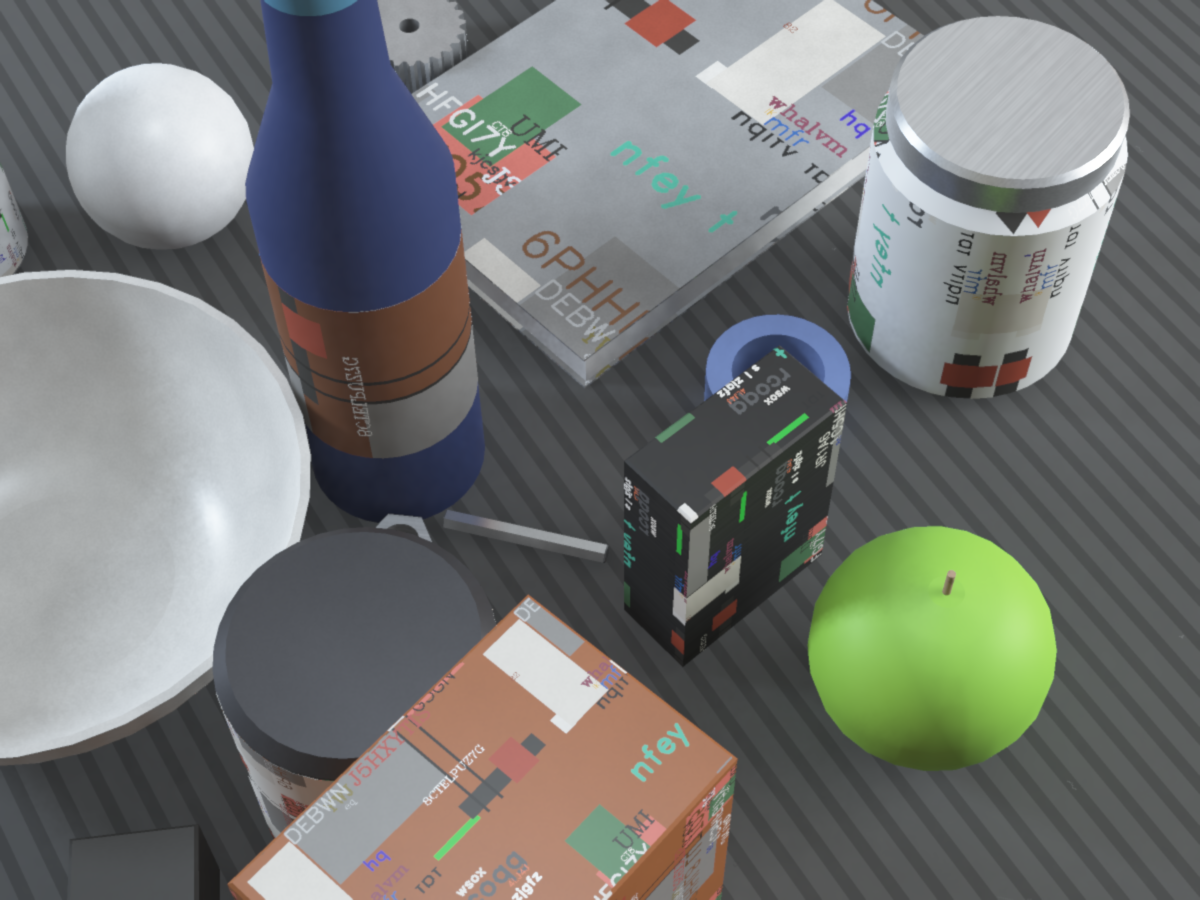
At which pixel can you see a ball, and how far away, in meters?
[159,156], 0.653 meters

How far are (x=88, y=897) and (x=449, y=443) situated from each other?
18.0cm

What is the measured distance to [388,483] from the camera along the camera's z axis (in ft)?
2.019

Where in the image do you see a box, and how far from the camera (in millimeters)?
[729,503], 542 millimeters

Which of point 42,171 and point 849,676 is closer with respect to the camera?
point 849,676

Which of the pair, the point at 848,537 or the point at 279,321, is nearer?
the point at 279,321

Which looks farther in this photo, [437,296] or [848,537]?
[848,537]

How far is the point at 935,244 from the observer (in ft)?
1.960

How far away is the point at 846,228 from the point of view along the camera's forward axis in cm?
70.7

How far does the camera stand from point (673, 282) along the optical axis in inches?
26.46

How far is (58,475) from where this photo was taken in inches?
25.28

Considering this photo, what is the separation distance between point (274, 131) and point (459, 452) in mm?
149

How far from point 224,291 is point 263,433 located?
10.0cm

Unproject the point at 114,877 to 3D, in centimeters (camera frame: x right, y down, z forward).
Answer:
(-13.6, 12.0, 52.9)

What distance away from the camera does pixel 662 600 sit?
1.914ft

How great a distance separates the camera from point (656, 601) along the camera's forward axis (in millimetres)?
588

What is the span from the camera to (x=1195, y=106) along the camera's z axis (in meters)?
0.740

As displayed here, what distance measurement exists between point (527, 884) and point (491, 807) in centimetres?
1.9

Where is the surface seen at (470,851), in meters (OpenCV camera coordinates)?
(-0.027, 0.084, 0.394)
